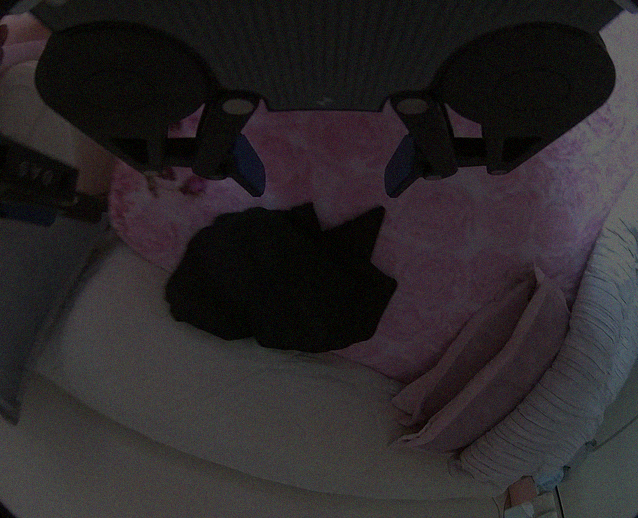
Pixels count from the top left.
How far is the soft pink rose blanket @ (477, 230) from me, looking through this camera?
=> 48.0cm
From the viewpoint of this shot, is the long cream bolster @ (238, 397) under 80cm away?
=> yes
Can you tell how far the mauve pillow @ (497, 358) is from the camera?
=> 48.1cm
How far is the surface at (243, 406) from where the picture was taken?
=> 47.3cm
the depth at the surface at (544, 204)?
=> 44.0cm
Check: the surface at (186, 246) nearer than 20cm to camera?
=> no
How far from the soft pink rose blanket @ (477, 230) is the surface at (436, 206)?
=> 9.7cm
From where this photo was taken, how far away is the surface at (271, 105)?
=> 6.1cm
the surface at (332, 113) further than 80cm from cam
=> no
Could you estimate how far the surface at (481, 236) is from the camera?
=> 48.7cm
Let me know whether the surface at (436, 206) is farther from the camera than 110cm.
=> no
